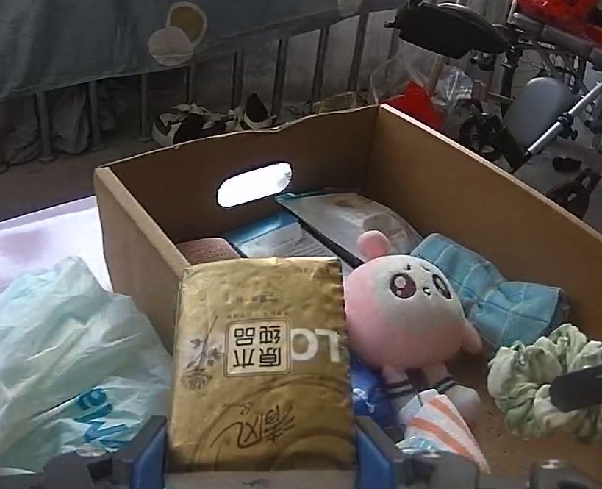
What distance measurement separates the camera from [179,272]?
0.291 meters

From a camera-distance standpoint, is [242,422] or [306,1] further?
[306,1]

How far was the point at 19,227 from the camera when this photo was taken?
498 mm

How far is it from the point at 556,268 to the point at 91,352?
34.8 cm

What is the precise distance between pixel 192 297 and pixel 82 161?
143.7 cm

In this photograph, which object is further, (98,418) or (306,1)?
(306,1)

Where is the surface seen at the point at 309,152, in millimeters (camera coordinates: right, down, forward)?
(8, -86, 509)

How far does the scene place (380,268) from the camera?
1.239ft

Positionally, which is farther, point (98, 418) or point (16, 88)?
point (16, 88)

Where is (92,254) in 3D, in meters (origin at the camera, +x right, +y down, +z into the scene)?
(-0.191, 0.007, 0.482)

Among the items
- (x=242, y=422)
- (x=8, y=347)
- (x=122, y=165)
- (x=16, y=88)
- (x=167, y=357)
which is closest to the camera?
(x=242, y=422)

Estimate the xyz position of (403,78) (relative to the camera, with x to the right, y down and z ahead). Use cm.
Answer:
(35.6, -57.3, 180.5)

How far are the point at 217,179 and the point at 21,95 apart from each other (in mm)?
1099

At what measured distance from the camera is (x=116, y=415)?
24.8 cm

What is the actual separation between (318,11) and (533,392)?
5.048 feet

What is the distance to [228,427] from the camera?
0.428 ft

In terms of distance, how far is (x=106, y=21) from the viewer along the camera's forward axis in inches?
50.47

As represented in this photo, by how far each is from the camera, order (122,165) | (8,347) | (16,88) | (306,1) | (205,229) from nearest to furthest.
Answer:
(8,347)
(122,165)
(205,229)
(16,88)
(306,1)

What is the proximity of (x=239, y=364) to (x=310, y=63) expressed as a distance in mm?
1741

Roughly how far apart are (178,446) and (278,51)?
1.678 meters

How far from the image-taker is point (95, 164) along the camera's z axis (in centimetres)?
145.5

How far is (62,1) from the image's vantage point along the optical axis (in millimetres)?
1188

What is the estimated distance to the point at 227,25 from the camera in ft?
4.816
